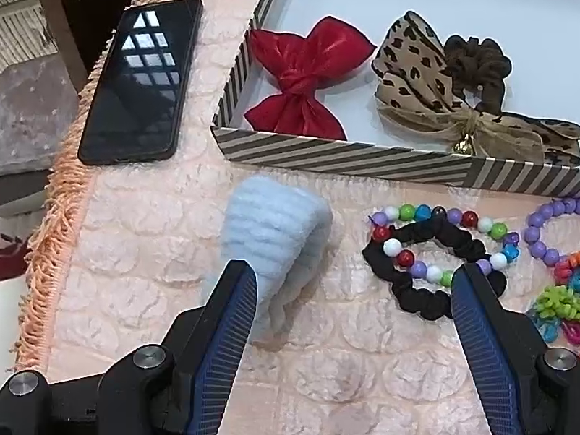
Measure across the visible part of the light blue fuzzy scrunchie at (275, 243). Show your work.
Real size: about 5.2 cm
Edges: (220, 247), (316, 278)
Size in pixels = sqrt((316 - 220)^2 + (278 - 247)^2) = 101 px
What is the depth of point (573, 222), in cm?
24.7
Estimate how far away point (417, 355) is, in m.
0.210
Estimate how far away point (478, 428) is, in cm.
18.9
